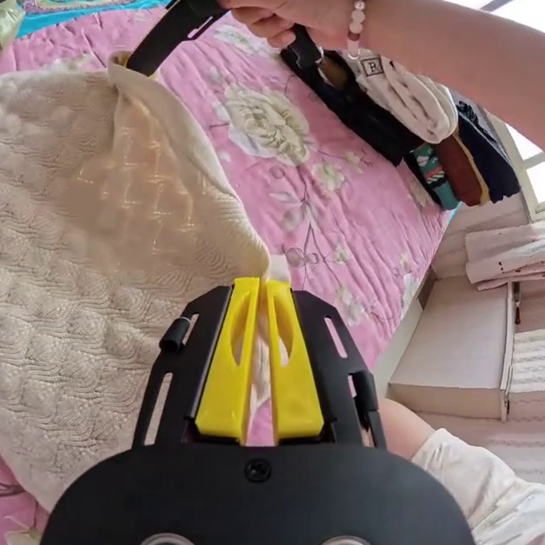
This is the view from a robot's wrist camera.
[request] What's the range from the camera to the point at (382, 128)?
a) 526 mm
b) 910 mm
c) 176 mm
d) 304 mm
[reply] a)
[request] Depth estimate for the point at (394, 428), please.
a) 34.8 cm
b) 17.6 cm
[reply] a)
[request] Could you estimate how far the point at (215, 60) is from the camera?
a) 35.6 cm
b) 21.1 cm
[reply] a)
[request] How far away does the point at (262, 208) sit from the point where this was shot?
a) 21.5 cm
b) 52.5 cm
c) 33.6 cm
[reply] c)
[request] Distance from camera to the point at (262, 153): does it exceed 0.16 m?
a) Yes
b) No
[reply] a)
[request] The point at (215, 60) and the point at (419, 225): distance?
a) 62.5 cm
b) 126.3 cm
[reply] a)
